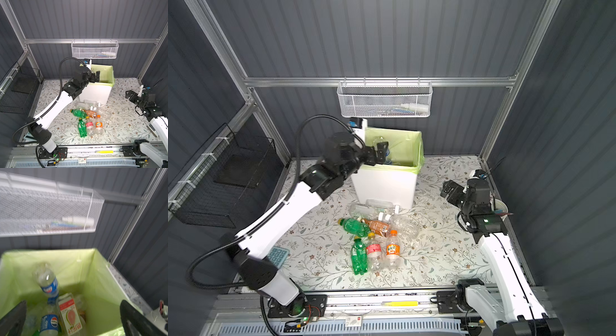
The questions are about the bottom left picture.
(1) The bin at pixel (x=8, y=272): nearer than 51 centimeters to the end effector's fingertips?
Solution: Yes
